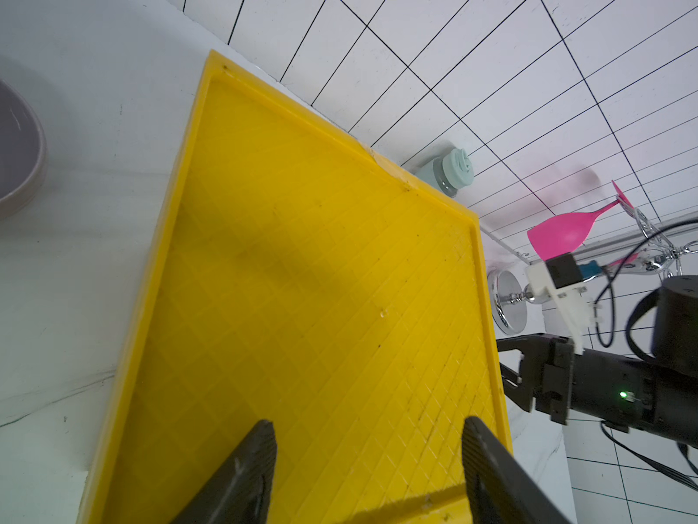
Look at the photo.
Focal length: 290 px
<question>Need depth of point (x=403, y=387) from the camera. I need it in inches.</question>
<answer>5.7 inches</answer>
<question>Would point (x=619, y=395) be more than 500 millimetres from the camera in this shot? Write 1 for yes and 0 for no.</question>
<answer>0</answer>
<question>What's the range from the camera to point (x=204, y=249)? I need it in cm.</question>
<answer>10.6 centimetres</answer>
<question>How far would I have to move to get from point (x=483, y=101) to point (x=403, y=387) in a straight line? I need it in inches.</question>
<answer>18.7 inches</answer>
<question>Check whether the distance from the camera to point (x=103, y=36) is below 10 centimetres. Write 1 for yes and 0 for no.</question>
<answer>0</answer>
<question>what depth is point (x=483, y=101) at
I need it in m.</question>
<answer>0.461 metres</answer>
